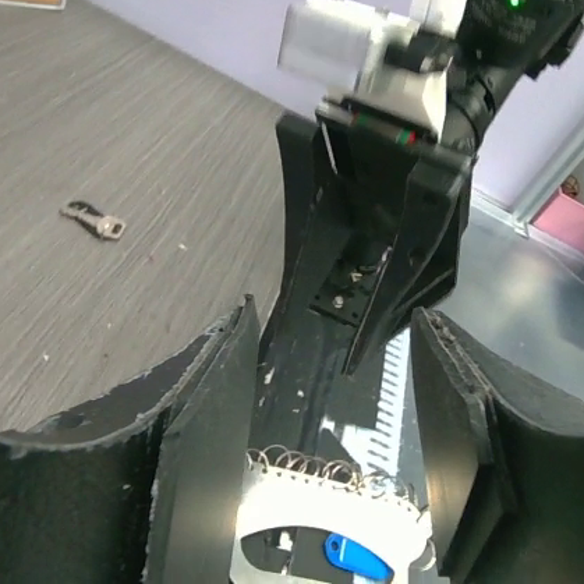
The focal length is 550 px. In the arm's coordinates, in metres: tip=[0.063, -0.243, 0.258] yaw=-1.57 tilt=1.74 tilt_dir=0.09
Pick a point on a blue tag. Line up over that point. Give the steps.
Blue tag: pixel (346, 555)
Spot straight below the gripper: below the image
Error right in the image ≈ 0.118 m
Error up in the image ≈ 0.045 m
Image right, in the arm's axes = (cos(yaw), sin(yaw)) = (cos(-1.57), sin(-1.57)) = (0.001, -1.000)
Image up, in the arm's axes = (-sin(yaw), cos(yaw)) = (1.000, 0.001)
Move = error right × image right + error up × image up = 0.118 × (0.001, -1.000) + 0.045 × (1.000, 0.001) = (0.045, -0.118) m
Target = tip + move = (0.063, -0.243) + (0.045, -0.118) = (0.108, -0.361) m
Length of the move = √(0.045² + (-0.118)²) = 0.126 m
Lined up before moving (within 0.02 m)? 0.126 ≥ 0.02, so no
